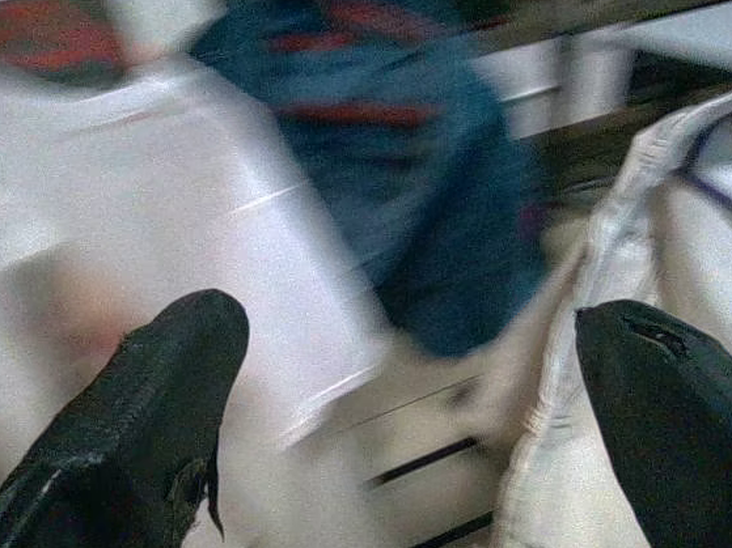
* **Euclidean pixel (x=485, y=119)–pixel (x=675, y=204) (centimeters):** 14.5
* **pixel (x=623, y=291) camera range (centimeters):** 33.6
* **pixel (x=675, y=204) range from camera (centimeters):** 32.0
* **pixel (x=485, y=119) to pixel (x=127, y=370) depth separation (centimeters):** 32.8
* **pixel (x=677, y=476) distance from lens (centimeters):** 7.3
